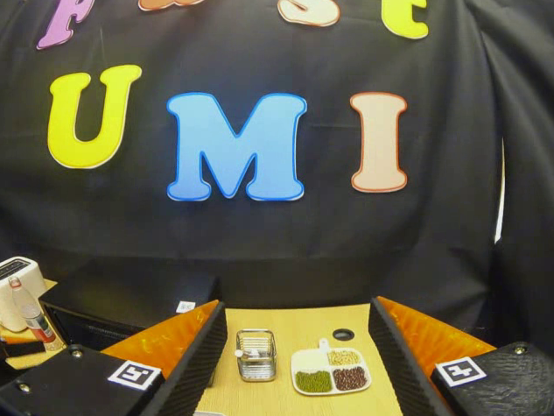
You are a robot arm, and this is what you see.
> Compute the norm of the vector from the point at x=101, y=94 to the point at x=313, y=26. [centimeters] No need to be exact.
63
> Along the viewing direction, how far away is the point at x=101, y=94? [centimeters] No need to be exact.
61
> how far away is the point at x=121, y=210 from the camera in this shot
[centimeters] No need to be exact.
66
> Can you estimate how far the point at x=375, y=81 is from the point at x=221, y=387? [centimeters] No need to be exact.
90
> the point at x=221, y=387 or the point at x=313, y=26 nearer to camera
point at x=221, y=387
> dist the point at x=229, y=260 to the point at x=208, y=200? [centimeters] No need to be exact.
18
